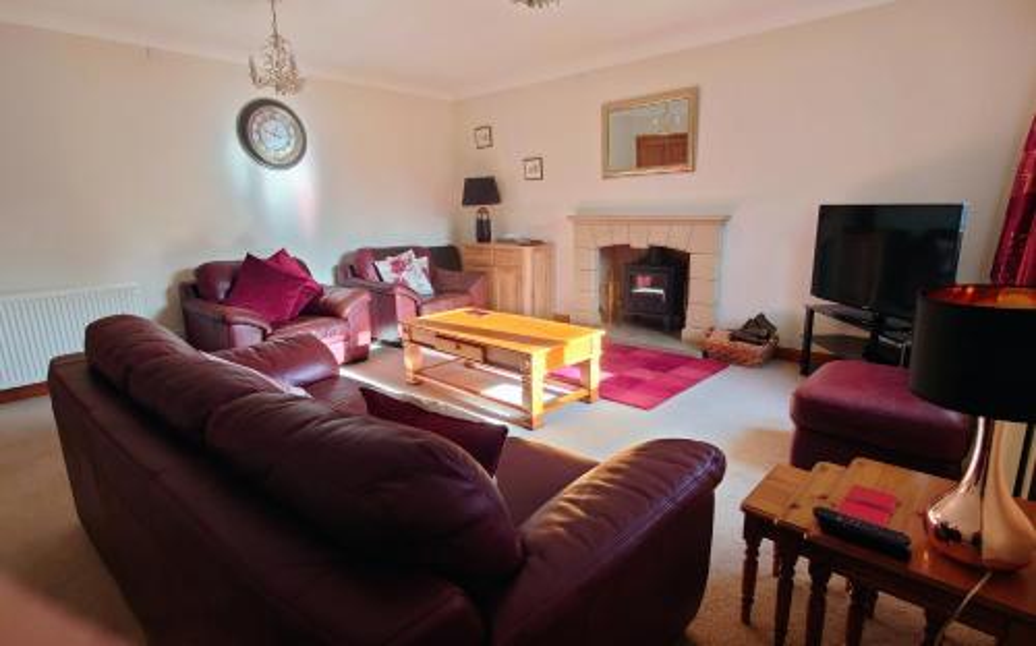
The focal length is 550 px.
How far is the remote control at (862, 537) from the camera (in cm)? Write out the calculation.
Edges: (813, 515), (910, 550)
Physical size across the view ~ 22.0 cm
Apparent size = sqrt((910 - 813)**2 + (550 - 515)**2) = 103 px
Depth = focal length * physical size / apparent size = 550 * 22.0 / 103 = 117.5 cm
